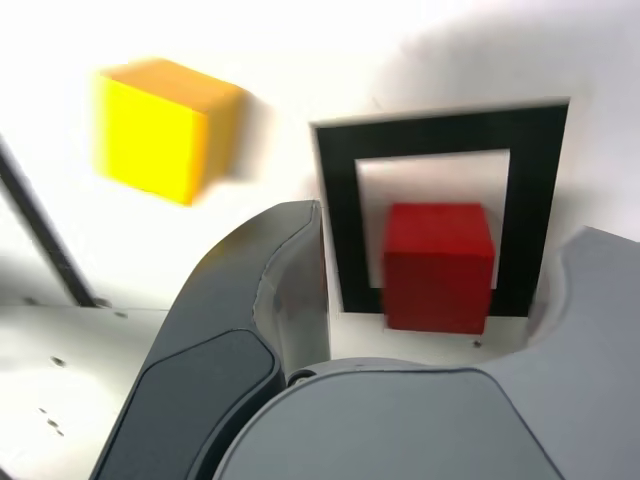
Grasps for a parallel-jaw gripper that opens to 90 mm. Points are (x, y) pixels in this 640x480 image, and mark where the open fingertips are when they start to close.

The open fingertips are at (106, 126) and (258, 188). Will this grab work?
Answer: Yes

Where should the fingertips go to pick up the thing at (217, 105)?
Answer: [[205, 201], [226, 46]]

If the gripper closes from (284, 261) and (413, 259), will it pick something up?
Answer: No

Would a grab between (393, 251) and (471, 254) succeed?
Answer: No

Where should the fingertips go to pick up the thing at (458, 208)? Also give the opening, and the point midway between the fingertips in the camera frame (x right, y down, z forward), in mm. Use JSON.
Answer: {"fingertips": [[362, 253], [507, 253]], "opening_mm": 63, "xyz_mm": [52, 6, 175]}

